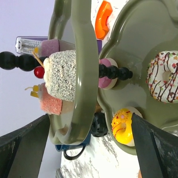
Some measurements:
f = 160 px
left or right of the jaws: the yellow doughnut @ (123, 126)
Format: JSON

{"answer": "right"}

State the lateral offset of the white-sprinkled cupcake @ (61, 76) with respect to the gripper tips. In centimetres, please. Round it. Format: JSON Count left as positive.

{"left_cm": 3}

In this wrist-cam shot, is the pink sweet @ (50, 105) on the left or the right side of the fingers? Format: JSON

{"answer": "left"}

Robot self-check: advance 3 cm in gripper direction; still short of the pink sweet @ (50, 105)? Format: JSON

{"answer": true}

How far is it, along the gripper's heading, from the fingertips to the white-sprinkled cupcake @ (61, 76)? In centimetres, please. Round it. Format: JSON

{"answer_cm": 3}

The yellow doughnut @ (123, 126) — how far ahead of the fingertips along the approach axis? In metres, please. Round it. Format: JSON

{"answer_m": 0.06}

